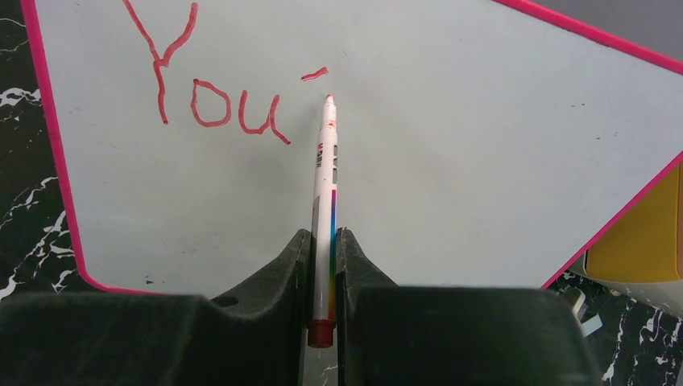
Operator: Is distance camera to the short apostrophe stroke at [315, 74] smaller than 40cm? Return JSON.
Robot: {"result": true}
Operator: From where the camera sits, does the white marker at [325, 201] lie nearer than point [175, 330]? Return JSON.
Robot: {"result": false}
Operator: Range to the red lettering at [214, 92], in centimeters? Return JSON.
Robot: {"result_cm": 19.7}
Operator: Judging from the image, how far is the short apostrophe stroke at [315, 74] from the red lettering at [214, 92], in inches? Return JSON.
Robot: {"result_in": 2.3}
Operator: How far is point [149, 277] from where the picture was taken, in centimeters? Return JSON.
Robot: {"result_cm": 28.9}
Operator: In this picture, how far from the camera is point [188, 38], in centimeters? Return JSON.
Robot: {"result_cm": 17.8}
